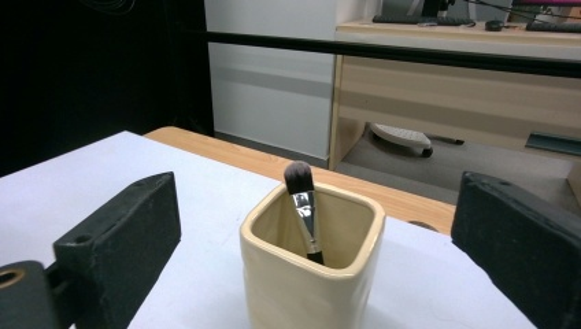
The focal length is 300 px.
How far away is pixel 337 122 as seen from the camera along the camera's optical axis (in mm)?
1521

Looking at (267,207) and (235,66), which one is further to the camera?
(235,66)

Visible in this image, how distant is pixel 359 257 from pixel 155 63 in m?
1.546

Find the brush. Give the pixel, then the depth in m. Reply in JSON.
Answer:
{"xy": [304, 209], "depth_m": 0.221}

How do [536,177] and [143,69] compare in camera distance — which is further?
[536,177]

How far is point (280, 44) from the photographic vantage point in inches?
43.87

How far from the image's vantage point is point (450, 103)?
48.15 inches

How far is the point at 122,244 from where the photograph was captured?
0.065m

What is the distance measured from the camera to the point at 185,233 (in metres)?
0.334

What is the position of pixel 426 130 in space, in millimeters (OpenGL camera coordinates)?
(611, 149, -1326)

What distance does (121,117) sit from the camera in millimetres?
1378

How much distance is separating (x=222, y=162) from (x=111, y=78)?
42.77 inches

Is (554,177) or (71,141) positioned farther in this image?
(554,177)

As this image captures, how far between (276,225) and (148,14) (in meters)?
1.478

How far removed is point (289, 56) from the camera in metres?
1.475

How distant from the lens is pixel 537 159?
176.9 centimetres

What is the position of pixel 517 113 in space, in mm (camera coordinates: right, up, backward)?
(860, 194, -1118)

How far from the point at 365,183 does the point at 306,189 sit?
26.5cm

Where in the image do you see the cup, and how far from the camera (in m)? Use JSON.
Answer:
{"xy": [313, 273], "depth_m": 0.158}
